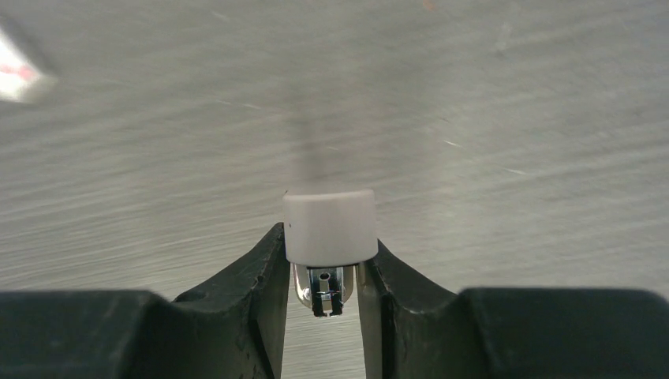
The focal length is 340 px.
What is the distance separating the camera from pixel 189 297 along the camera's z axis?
74 millimetres

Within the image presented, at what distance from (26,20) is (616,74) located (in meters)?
0.404

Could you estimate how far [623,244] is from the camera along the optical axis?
0.239 m

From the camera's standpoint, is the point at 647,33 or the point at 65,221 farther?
the point at 65,221

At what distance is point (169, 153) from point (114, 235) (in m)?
0.084

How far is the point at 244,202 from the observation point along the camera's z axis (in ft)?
0.837

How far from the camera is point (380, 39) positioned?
0.738 ft

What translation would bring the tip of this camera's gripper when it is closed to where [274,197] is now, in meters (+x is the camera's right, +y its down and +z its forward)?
(-0.039, -0.016, 0.103)

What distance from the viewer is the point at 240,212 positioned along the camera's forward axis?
0.257 meters

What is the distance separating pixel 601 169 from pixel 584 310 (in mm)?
256

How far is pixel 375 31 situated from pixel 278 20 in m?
0.065

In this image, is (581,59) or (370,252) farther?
(581,59)

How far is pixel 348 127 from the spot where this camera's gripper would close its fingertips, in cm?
11.1

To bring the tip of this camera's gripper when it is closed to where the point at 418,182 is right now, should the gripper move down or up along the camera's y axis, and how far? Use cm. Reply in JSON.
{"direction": "up", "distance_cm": 2.6}

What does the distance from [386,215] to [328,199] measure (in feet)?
0.447

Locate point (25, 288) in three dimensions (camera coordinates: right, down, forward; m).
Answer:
(-0.258, 0.080, 0.286)

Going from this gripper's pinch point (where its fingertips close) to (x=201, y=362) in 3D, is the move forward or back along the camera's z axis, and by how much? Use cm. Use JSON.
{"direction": "back", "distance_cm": 9.4}

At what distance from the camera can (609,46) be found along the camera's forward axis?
0.706 feet

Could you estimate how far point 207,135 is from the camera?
0.811ft

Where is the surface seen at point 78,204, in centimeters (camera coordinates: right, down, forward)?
(-19.8, 0.8, 26.6)

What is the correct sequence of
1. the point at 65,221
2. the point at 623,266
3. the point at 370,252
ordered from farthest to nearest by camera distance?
the point at 65,221 > the point at 623,266 > the point at 370,252

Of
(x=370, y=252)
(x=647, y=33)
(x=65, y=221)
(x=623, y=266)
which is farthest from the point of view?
(x=65, y=221)

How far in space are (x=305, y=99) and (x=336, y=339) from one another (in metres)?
0.186

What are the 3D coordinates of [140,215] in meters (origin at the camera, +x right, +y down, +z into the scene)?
(-0.148, 0.017, 0.264)

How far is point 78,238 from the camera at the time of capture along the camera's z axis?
0.272 m

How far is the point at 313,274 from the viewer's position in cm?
13.0

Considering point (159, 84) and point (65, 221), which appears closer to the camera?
point (159, 84)
